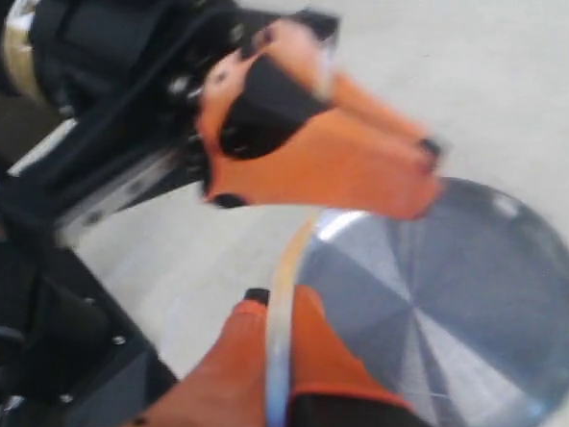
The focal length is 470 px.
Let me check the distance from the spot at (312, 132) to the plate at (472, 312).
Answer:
12.3 inches.
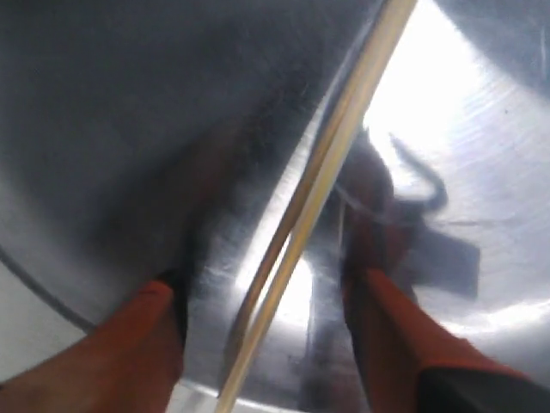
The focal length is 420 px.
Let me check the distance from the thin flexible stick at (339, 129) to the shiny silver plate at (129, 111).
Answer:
2.1 inches.
